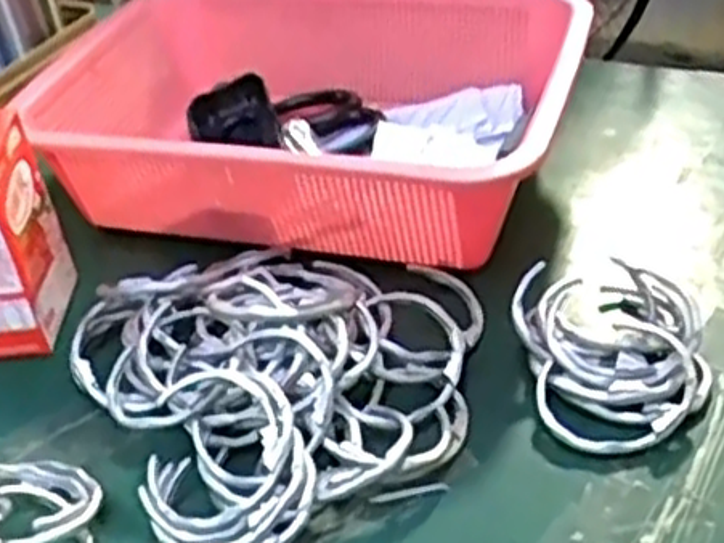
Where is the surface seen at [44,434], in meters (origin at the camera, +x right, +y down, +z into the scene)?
(-0.147, 0.075, 0.460)

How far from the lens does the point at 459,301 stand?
0.497 meters

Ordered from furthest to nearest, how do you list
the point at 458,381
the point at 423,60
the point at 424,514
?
1. the point at 423,60
2. the point at 458,381
3. the point at 424,514

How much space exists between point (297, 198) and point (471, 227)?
88 millimetres

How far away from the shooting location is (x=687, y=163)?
0.587 metres

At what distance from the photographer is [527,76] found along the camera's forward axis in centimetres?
62.0

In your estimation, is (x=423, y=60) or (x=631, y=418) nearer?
(x=631, y=418)

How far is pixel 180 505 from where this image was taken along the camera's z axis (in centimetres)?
41.2

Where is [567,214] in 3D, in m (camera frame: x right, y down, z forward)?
(0.114, -0.032, 0.562)

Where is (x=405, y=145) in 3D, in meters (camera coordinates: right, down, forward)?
(0.024, -0.071, 0.568)

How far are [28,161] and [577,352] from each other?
0.282 m

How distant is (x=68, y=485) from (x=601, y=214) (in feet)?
1.023

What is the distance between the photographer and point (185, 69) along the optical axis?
0.686 m

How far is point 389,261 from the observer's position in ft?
1.725

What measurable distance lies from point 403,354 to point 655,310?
12.2 centimetres

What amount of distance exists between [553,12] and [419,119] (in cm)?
9.9

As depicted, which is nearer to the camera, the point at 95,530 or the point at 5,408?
the point at 95,530

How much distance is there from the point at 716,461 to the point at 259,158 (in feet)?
0.803

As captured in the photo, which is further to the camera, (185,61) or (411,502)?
(185,61)

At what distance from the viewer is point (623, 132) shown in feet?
2.035

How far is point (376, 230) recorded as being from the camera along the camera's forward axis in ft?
1.685

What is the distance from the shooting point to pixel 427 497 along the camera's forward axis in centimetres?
40.7

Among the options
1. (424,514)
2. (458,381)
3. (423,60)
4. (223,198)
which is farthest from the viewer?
(423,60)
